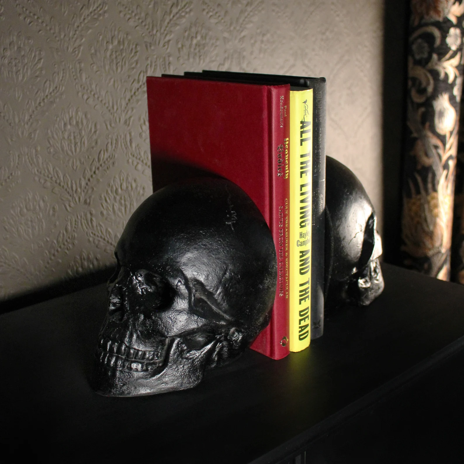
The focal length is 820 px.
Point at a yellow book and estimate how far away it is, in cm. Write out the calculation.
Position in the image: (300, 216)
Opposite edges: (300, 349), (302, 89)
Size in the image = sqrt((302 - 300)**2 + (349 - 89)**2) = 260 px
True size ~ 24.4 cm
Distance = focal length * true size / size in the image = 820 * 24.4 / 260 = 77.0 cm
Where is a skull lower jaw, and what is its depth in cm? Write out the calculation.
Position in the image: (154, 375)
Opposite edges: (92, 386), (208, 359)
Size in the image = sqrt((208 - 92)**2 + (386 - 359)**2) = 119 px
True size ~ 10.5 cm
Distance = focal length * true size / size in the image = 820 * 10.5 / 119 = 72.4 cm
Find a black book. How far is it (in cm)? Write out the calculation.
Position in the image: (317, 174)
Opposite edges: (280, 76), (321, 334)
Size in the image = sqrt((321 - 280)**2 + (334 - 76)**2) = 261 px
True size ~ 25.1 cm
Distance = focal length * true size / size in the image = 820 * 25.1 / 261 = 78.9 cm
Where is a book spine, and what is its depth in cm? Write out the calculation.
Position in the image: (278, 221)
Opposite edges: (276, 358), (280, 86)
Size in the image = sqrt((280 - 276)**2 + (358 - 86)**2) = 272 px
True size ~ 25.2 cm
Distance = focal length * true size / size in the image = 820 * 25.2 / 272 = 76.0 cm
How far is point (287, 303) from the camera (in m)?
0.790
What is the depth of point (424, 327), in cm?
84.0
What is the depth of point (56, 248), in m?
0.963
